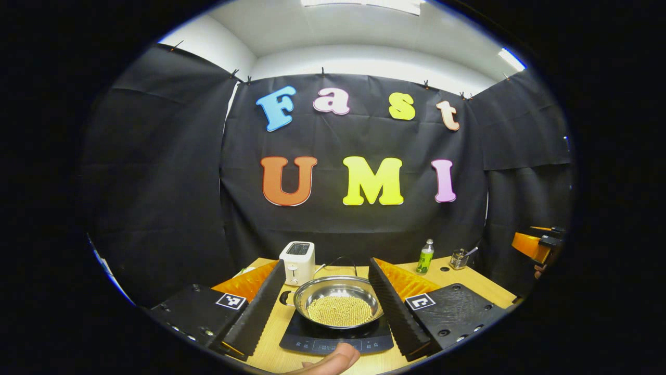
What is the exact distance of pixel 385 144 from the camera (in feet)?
2.938

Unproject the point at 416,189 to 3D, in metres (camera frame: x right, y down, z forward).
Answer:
(0.480, -0.005, 0.848)

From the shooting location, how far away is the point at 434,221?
83.4cm

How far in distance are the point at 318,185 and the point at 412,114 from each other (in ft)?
2.707

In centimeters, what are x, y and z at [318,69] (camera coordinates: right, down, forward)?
(-9.6, -103.3, 93.9)

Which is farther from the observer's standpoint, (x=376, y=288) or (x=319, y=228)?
(x=319, y=228)

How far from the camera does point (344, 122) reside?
2.942 ft

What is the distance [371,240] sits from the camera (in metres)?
0.822

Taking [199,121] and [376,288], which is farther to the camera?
[199,121]

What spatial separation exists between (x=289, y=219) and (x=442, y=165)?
95.6 cm

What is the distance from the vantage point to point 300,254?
21.77 inches

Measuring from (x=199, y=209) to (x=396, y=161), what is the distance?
108.3 cm

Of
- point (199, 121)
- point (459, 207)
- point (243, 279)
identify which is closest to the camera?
point (243, 279)

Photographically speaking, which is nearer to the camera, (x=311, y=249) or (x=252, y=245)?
(x=311, y=249)

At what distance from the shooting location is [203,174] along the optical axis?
2.179ft

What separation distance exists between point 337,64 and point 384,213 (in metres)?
1.272

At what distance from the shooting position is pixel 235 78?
778mm

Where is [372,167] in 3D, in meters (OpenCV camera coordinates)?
(0.226, -0.141, 0.883)

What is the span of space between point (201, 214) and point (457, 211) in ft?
4.747

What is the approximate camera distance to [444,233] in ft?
2.712

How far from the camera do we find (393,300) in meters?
0.072

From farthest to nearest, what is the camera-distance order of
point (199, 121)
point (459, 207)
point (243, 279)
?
point (459, 207) > point (199, 121) > point (243, 279)

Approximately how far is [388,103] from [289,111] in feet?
2.106
